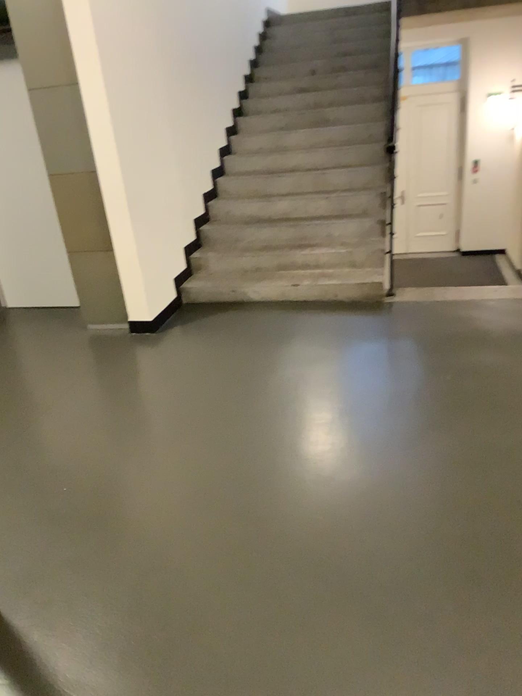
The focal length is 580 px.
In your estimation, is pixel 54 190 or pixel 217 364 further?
pixel 54 190

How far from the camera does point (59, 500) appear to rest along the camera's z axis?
234cm

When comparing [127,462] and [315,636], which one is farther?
[127,462]

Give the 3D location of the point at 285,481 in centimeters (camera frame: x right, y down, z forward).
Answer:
(10, 57, 233)

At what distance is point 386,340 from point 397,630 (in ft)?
6.59

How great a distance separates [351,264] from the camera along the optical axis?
4.29 m

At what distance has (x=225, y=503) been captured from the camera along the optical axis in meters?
2.24

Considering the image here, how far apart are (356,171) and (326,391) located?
8.73ft

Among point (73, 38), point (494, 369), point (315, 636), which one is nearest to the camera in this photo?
point (315, 636)

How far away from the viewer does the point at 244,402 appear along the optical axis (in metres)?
2.92

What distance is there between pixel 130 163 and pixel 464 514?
9.23ft

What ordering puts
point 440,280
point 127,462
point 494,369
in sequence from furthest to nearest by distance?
point 440,280 > point 494,369 > point 127,462

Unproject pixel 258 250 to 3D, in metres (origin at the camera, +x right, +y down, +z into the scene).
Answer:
(-0.01, -0.72, 4.58)

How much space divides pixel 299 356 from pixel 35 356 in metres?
1.74

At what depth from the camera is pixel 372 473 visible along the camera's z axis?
2316 mm

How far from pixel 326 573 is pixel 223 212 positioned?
367cm

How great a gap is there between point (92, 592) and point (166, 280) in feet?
8.21

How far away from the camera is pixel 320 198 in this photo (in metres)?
4.84

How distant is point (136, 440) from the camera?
2.69 meters

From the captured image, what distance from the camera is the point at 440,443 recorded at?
8.04 ft

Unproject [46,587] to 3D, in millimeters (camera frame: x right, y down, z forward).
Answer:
(-714, 825, 1922)

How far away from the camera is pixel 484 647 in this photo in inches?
62.1

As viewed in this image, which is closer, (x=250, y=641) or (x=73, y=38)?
(x=250, y=641)
